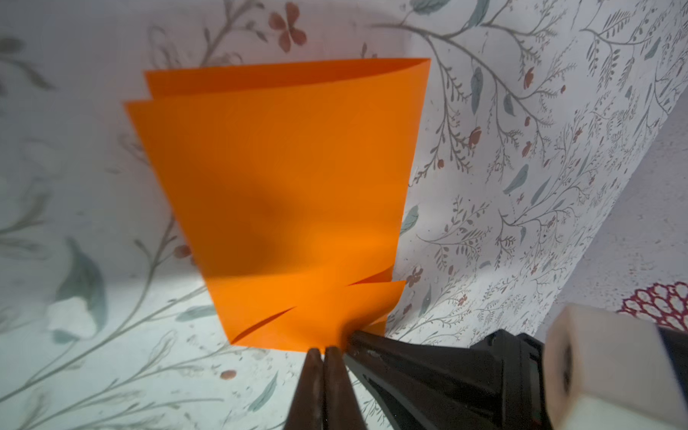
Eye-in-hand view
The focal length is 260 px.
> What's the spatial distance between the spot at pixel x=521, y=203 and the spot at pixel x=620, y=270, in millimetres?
I'd say 492 millimetres.
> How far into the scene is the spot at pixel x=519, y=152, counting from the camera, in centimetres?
About 20.6 centimetres from the camera.
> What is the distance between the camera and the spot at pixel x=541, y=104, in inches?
I'd say 7.7 inches.
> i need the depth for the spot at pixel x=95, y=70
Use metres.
Approximately 0.058 metres.
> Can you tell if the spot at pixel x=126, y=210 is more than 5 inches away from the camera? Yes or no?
no
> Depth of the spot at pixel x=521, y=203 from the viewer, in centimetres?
It's 24.9 centimetres away.
